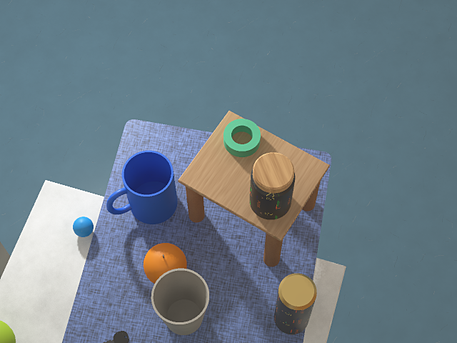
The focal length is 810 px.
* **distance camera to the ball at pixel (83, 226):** 1.26 m
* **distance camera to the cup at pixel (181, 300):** 1.24 m
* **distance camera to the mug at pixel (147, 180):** 1.32 m
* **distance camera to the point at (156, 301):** 1.16 m
